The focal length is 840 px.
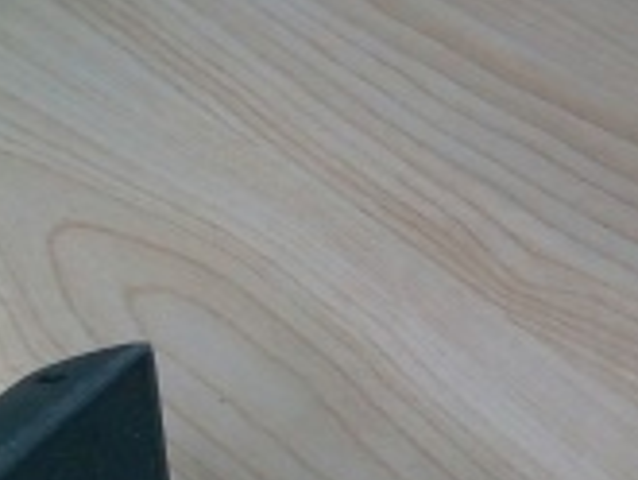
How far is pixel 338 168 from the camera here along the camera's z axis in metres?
0.26

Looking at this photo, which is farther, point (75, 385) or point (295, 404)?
point (295, 404)

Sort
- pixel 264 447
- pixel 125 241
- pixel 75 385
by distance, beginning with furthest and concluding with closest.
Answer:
pixel 125 241
pixel 264 447
pixel 75 385

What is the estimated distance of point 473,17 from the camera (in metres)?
0.33

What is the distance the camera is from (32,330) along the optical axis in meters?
0.21

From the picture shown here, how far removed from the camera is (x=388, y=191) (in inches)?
9.84

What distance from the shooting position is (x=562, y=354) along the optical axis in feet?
0.68

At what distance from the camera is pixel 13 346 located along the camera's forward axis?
20.3 cm

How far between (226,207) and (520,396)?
9.7 centimetres

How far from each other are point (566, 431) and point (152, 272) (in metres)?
0.11

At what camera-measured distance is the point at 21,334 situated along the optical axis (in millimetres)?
205

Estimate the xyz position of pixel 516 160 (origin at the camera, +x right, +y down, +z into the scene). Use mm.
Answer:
(63, -25, 264)

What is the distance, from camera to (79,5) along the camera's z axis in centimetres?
31.2

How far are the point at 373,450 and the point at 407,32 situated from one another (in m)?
0.18

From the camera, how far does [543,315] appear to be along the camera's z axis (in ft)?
0.71

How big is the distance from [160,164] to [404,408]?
4.14 inches

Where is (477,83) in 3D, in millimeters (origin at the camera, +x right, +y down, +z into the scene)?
(56, -55, 297)

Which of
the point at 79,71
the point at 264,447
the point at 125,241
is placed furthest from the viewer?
the point at 79,71

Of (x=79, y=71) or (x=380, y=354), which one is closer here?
(x=380, y=354)

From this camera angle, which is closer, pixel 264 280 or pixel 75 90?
pixel 264 280

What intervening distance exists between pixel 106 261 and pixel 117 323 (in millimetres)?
21

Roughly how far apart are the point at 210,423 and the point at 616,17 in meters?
0.25

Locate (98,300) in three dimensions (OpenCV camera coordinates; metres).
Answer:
(-0.051, 0.015, 0.214)
